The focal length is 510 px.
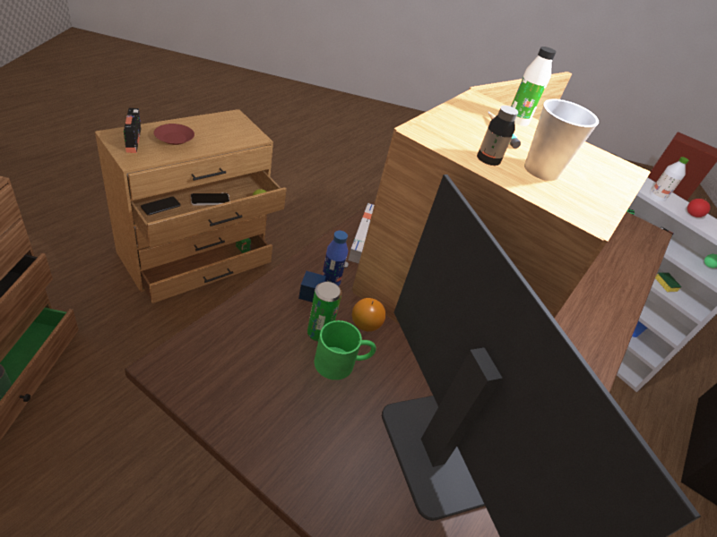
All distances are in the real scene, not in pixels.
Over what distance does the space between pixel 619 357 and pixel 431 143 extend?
2.373 ft

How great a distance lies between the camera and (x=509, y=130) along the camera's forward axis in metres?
0.835

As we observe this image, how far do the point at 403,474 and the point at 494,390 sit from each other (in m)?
0.256

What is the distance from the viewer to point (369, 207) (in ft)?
4.526

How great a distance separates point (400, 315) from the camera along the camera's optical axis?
1.035 metres

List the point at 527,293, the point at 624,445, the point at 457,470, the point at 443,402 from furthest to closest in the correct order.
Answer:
1. the point at 457,470
2. the point at 443,402
3. the point at 527,293
4. the point at 624,445

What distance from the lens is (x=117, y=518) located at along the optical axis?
1561mm

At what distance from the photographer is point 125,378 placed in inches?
75.05

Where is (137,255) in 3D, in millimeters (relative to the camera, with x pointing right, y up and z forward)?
(-907, 53, 2075)

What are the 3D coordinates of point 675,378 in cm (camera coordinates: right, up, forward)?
(154.3, -53.5, 246.3)

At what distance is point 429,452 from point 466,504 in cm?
10.2

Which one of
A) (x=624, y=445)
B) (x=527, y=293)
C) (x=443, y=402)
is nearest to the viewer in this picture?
(x=624, y=445)

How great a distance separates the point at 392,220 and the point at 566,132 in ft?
1.169

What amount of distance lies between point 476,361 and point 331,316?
0.354 m

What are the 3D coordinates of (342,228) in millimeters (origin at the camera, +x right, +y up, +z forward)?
(-42, 107, 1355)

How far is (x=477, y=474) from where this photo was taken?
0.812 metres

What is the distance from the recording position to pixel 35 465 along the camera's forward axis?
1625 mm

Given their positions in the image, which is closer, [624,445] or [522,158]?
[624,445]

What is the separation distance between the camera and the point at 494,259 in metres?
0.722

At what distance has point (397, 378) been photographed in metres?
1.034

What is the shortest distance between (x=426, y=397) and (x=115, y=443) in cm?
125.2

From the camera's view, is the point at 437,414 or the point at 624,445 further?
the point at 437,414
